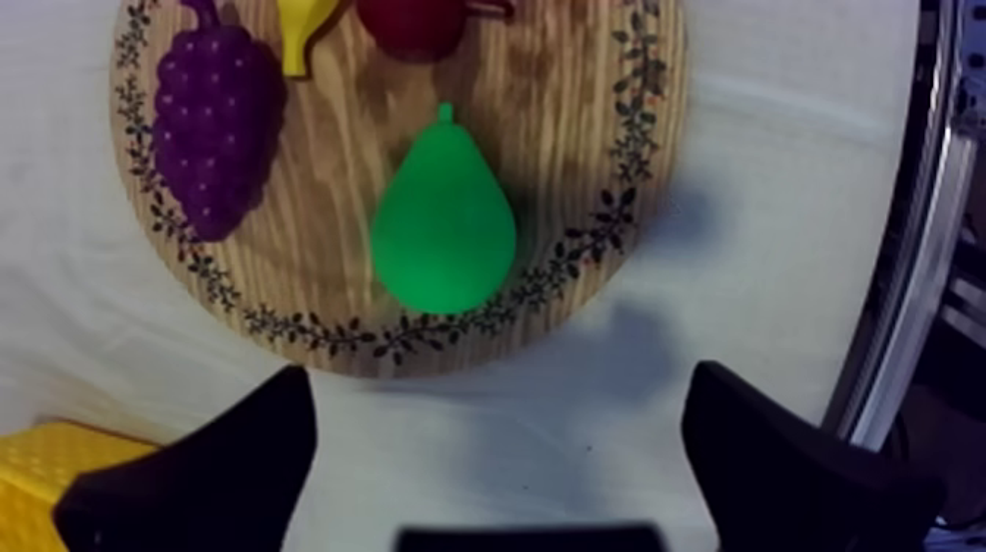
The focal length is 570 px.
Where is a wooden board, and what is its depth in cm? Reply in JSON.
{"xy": [559, 81], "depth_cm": 26.6}
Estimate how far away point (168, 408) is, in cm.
37.0
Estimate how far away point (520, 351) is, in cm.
31.8
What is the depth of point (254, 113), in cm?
25.3
